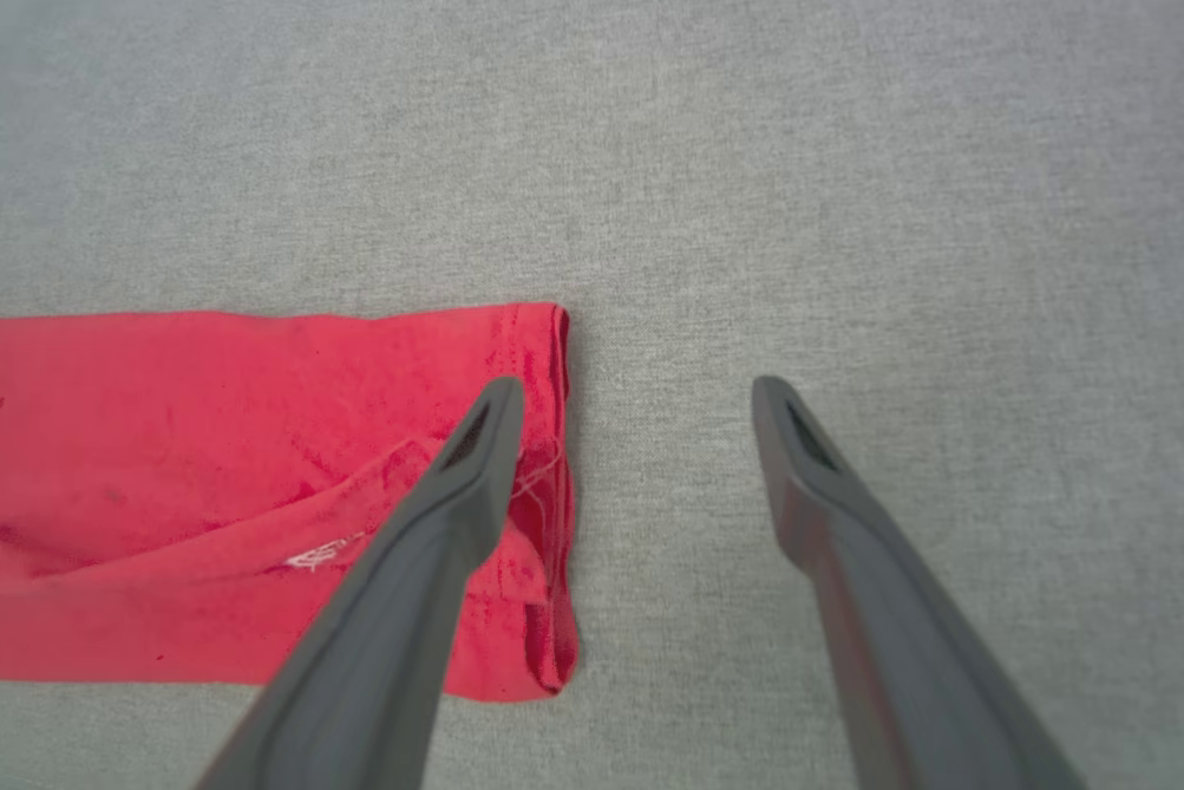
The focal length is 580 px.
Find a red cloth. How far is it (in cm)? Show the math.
Location: (151, 465)
Endpoints: (226, 314), (226, 680)
Size in the image = 680 - 314 = 366 px
Actual size ≈ 12.5 cm
Distance = focal length * actual size / size in the image = 580 * 12.5 / 366 = 19.8 cm
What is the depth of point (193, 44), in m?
0.271
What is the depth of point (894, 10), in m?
0.202
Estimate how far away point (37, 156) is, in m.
0.270
